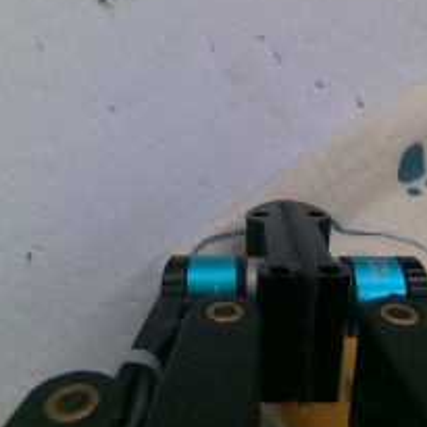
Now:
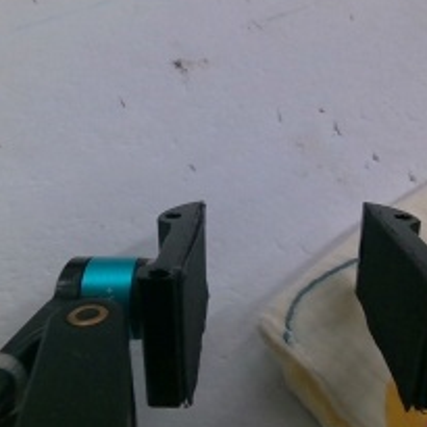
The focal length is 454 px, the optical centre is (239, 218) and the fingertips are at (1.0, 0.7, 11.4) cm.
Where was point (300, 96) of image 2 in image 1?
[238, 24]
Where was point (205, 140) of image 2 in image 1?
[127, 79]
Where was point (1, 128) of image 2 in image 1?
out of view
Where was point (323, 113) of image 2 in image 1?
[263, 40]
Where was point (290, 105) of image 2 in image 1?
[225, 34]
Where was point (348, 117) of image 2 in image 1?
[291, 42]
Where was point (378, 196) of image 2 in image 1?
[318, 127]
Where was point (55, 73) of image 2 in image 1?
out of view
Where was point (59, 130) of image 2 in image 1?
out of view
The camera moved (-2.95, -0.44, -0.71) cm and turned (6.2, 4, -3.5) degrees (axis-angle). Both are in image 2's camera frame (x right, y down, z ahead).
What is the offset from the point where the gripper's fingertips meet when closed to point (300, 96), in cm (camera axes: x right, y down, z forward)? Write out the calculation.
Match in image 1: (238, 24)
Lens distortion: small
Corrected for the turn = (238, 24) rotated by (-6.2, -4, 3.5) degrees = (217, 79)
Parallax in x = 217 − 300 = -83 px
Pixels from centre = 217 − 239 = -22 px
Depth = (focal length × move right − pixels from centre × move ahead) ÷ parallax = (454 × (-2.95) − (-22) × (-0.71)) ÷ (-83) = (-1339.3 − 15.62) ÷ (-83) = -1354.92 ÷ (-83) = 16.3 cm
Right of the camera = (x − centre x) × depth ÷ focal length = (300 − 239) × 16.3 ÷ 454 = 2.2 cm
Down from the camera = (y − centre y) × depth ÷ focal length = (96 − 218) × 16.3 ÷ 454 = -4.4 cm
Offset = (right, down, depth) − fingertips = (2.2, -4.4, 16.3) − (1.0, 0.7, 11.4) = (1.2, -5.1, 4.9) cm
Would closing now pinch that exact spot? no
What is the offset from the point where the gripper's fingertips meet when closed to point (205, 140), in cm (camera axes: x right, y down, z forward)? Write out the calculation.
Match in image 1: (127, 79)
Lens distortion: small
Corrected for the turn = (127, 79) rotated by (-6.2, -4, 3.5) degrees = (104, 122)
Parallax in x = 104 − 205 = -101 px
Pixels from centre = 104 − 239 = -135 px
Depth = (focal length × move right − pixels from centre × move ahead) ÷ parallax = (454 × (-2.95) − (-135) × (-0.71)) ÷ (-101) = (-1339.3 − 95.85) ÷ (-101) = -1435.15 ÷ (-101) = 14.2 cm
Right of the camera = (x − centre x) × depth ÷ focal length = (205 − 239) × 14.2 ÷ 454 = -1.1 cm
Down from the camera = (y − centre y) × depth ÷ focal length = (140 − 218) × 14.2 ÷ 454 = -2.4 cm
Offset = (right, down, depth) − fingertips = (-1.1, -2.4, 14.2) − (1.0, 0.7, 11.4) = (-2.1, -3.1, 2.8) cm
Would closing now pinch that exact spot? no
